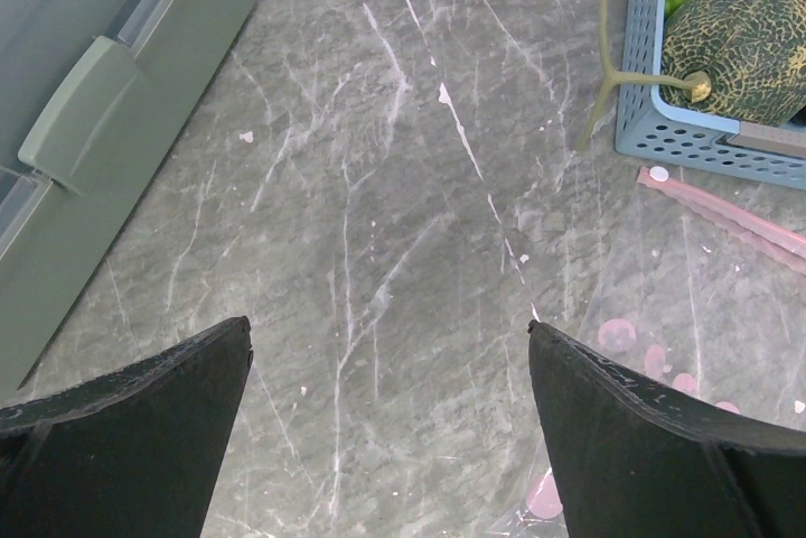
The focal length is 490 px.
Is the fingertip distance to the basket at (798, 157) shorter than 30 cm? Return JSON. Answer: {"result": false}
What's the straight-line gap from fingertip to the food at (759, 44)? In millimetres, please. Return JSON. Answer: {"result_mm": 341}
